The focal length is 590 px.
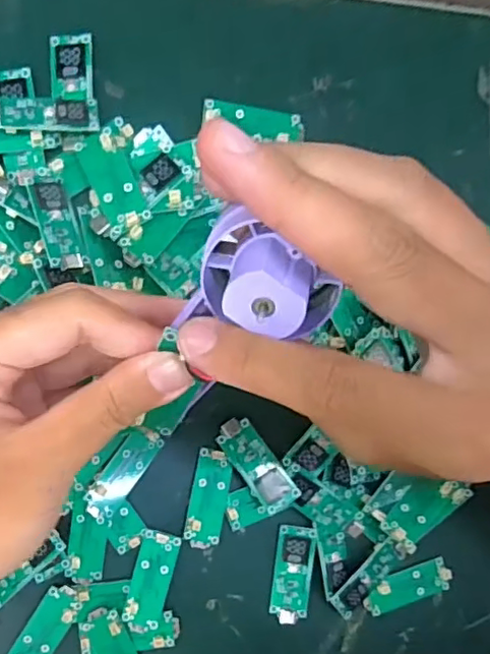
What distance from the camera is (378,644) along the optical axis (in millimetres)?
317

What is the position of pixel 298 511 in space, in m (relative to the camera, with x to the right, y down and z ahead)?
(0.027, 0.098, 0.306)

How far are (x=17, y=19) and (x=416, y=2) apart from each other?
0.199 m

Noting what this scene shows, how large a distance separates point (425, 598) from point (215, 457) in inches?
5.77

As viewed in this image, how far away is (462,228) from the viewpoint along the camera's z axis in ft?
0.551

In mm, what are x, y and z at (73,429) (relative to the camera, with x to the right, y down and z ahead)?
(-52, 32, 172)

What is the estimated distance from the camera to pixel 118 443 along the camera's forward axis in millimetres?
281

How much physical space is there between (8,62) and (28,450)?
0.206m

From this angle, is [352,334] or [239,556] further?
[239,556]

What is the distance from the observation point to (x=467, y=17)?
1.212 feet

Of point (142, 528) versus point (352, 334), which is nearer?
point (352, 334)

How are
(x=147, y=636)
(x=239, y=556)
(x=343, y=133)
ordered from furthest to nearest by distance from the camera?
1. (x=343, y=133)
2. (x=239, y=556)
3. (x=147, y=636)

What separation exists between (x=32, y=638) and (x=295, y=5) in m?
0.341

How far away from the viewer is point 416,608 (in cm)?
32.6

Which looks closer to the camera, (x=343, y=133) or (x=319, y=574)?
(x=319, y=574)

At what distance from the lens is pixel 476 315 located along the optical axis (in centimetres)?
15.8

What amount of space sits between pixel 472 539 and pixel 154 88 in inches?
11.55

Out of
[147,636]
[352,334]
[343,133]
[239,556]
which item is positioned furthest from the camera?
[343,133]

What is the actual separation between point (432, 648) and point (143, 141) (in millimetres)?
309

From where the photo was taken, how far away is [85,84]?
0.981 ft

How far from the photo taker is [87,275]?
27.7 centimetres

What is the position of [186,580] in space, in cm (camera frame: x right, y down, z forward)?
(-3.0, 13.2, 28.6)

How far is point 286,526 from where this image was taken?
30.6cm
